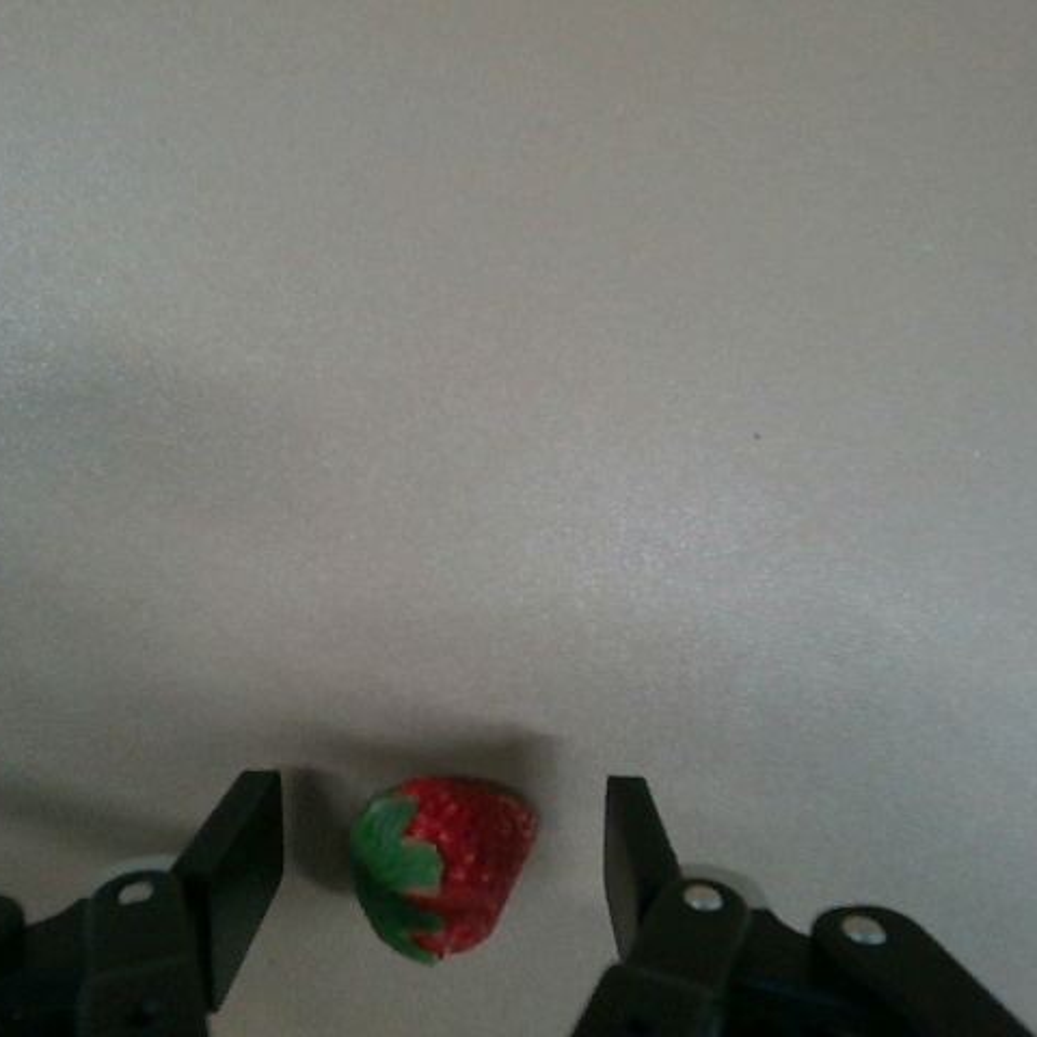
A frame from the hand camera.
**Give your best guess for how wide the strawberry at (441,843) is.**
0.028 m

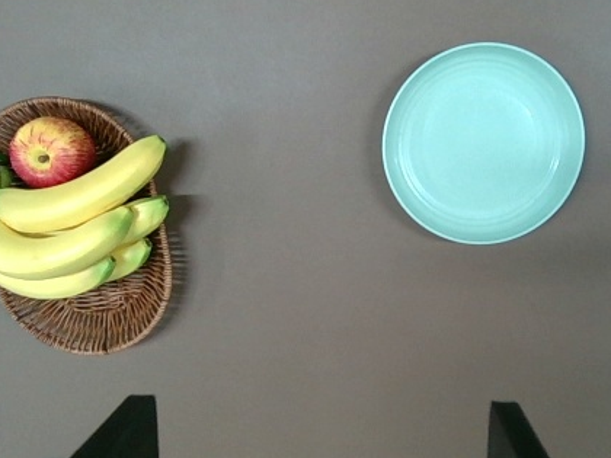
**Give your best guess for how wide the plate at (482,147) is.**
0.198 m

